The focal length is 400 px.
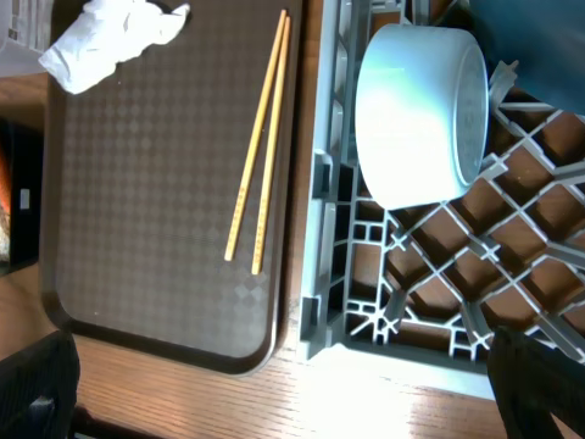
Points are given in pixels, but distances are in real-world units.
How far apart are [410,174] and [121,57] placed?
353mm

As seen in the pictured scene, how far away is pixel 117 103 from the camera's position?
1.406 ft

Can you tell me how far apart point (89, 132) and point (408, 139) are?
37.8 centimetres

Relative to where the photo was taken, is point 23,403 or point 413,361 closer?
point 23,403

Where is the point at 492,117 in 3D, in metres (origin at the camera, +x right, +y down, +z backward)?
(0.155, -0.079, -0.306)

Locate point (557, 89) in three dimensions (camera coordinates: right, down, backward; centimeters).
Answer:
(15.6, -7.6, -23.2)

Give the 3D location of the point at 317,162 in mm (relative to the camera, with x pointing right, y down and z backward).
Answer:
(17, -38, -263)

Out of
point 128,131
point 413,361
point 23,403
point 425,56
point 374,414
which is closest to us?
point 23,403

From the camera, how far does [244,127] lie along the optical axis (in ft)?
1.246

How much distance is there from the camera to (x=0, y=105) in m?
0.492

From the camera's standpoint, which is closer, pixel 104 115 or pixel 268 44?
pixel 268 44

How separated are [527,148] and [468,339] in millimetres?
279

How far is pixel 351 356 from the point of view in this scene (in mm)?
327

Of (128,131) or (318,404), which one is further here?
(128,131)

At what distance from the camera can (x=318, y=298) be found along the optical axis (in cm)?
27.6

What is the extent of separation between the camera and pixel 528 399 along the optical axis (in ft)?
0.178

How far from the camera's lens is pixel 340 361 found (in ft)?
1.082

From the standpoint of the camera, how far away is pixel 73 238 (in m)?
0.456

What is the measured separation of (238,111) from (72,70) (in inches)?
8.32

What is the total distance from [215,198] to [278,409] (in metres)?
0.214

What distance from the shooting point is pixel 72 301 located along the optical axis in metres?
0.461

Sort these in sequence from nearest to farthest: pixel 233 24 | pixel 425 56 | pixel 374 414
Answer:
pixel 425 56
pixel 374 414
pixel 233 24

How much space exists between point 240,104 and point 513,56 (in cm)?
23.3
